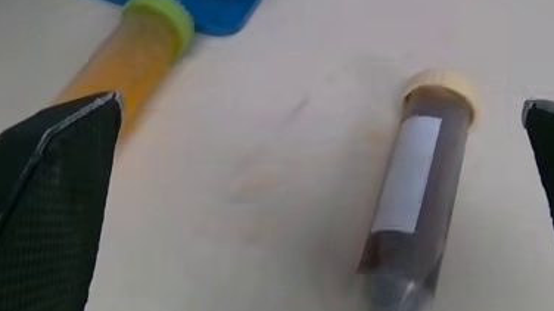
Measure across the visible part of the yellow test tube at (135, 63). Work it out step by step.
Actual size: about 3.2 cm
Edge pixels: (104, 41), (160, 82)
Size in the image = sqrt((160 - 104)^2 + (82 - 41)^2) = 69 px
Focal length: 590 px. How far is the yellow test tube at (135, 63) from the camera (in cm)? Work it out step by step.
Distance = focal length * actual size / size in the image = 590 * 3.2 / 69 = 27.4 cm
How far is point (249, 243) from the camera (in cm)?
23.1
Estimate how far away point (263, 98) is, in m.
0.284
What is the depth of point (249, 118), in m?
0.274
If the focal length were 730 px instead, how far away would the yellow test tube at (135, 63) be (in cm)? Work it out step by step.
Distance = focal length * actual size / size in the image = 730 * 3.2 / 69 = 33.9 cm
